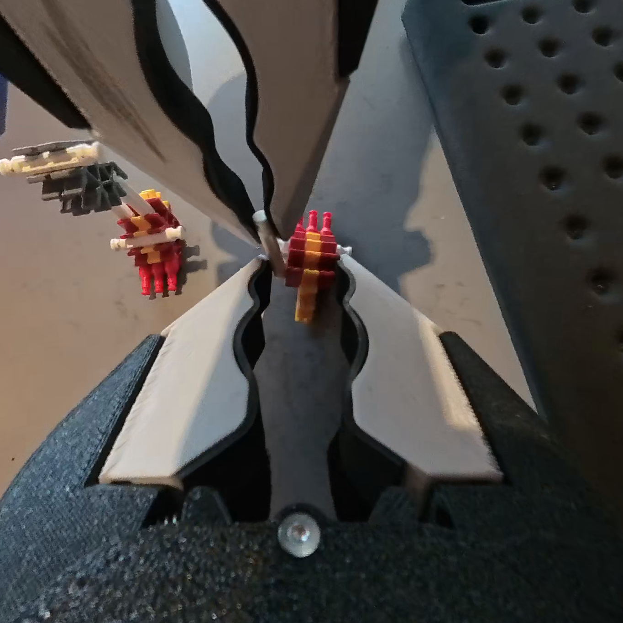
Pixel 457,485 is how far from the camera in cm? Round it. Answer in JSON.
Answer: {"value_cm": 6}
How far back from the lens is the thin grey pin at pixel 265,240 in cm? Round it. Answer in JSON.
Answer: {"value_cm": 13}
Say how much deeper pixel 558,236 sits than pixel 408,401. Report lengths in cm. Round it. Answer in JSON.
Answer: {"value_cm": 6}
Depth check: which is nearer the camera, pixel 469,41 or pixel 37,14? Answer in JSON.
Answer: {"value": "pixel 37,14"}
Find out if pixel 438,66 is farther than 30cm from the camera
Answer in JSON.
Answer: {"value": false}
